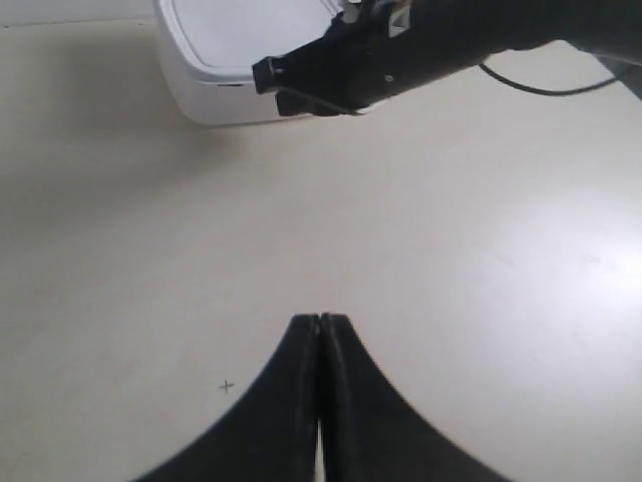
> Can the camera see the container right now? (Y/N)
Y
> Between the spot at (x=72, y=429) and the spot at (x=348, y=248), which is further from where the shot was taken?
spot at (x=348, y=248)
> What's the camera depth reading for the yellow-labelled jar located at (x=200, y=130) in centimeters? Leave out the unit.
not in the image
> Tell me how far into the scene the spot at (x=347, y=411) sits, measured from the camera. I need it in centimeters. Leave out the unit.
7.6
